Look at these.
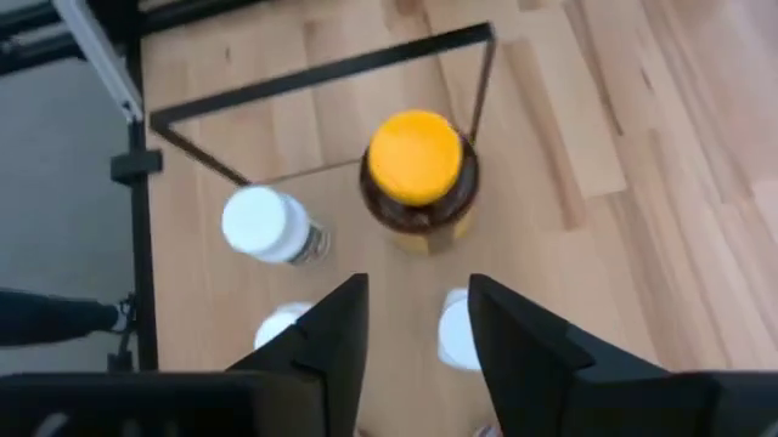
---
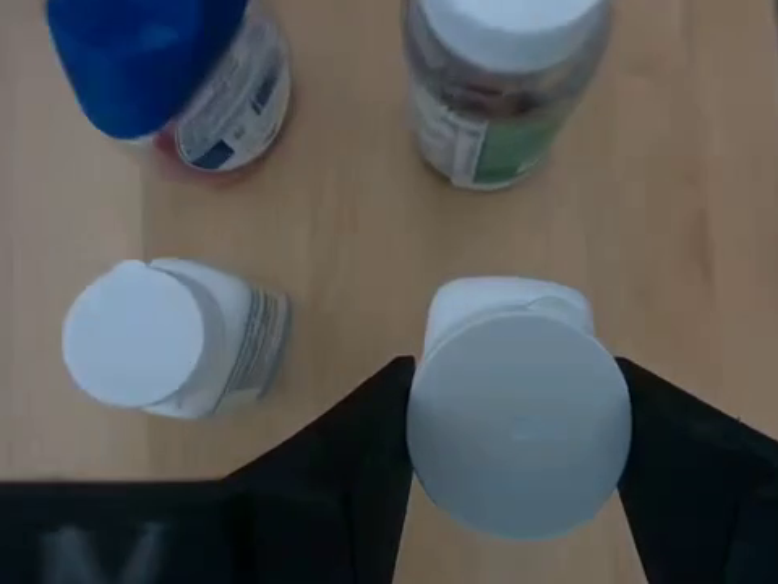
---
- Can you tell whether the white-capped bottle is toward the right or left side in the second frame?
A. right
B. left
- A
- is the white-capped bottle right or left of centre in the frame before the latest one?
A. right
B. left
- B
